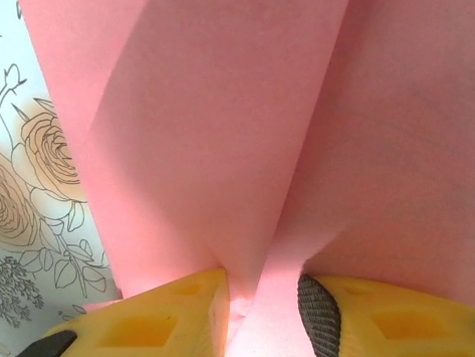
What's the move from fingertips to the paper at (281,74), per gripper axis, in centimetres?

right by 0.0 cm, up by 5.2 cm, back by 0.2 cm

